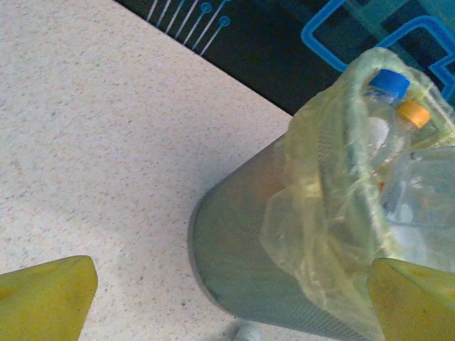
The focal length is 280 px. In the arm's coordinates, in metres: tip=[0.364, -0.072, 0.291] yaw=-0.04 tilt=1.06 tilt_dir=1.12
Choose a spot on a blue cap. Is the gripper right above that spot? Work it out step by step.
Blue cap: at (392, 82)
Going straight down, the gripper lands at: (85, 293)
Gap right in the image ≈ 0.160 m
Gap up in the image ≈ 0.164 m
Image right, in the arm's axes = (cos(yaw), sin(yaw)) = (cos(-0.04), sin(-0.04)) = (0.999, -0.040)
Image up, in the arm's axes = (-sin(yaw), cos(yaw)) = (0.040, 0.999)
Move = gap right · image right + gap up · image up = 0.160 · (0.999, -0.040) + 0.164 · (0.040, 0.999) = (0.166, 0.157) m
Target = tip + move = (0.364, -0.072) + (0.166, 0.157) = (0.530, 0.085) m
Distance to move = √(0.166² + 0.157²) = 0.228 m
Lined up (within 0.02 m)? 0.228 ≥ 0.02, so no
